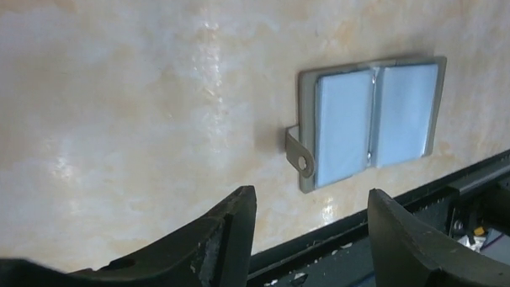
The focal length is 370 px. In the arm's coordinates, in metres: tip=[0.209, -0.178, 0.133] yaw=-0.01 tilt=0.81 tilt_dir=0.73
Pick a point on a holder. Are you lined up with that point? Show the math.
Holder: at (375, 121)
Spot straight below the gripper: (196, 129)
Gap right in the picture ≈ 0.162 m
Gap up in the picture ≈ -0.020 m, after correcting for the viewing angle (in raw pixels, the point is above the landing spot)
Picture right, in the arm's axes = (cos(yaw), sin(yaw)) = (cos(-0.01), sin(-0.01)) = (1.000, -0.010)
Picture up, in the arm's axes = (-sin(yaw), cos(yaw)) = (0.010, 1.000)
Move = gap right × picture right + gap up × picture up = 0.162 × (1.000, -0.010) + (-0.020) × (0.010, 1.000) = (0.162, -0.022) m
Target = tip + move = (0.209, -0.178) + (0.162, -0.022) = (0.371, -0.200) m
Distance to move = √(0.162² + (-0.022)²) = 0.163 m
Lined up (within 0.02 m)? 0.163 ≥ 0.02, so no
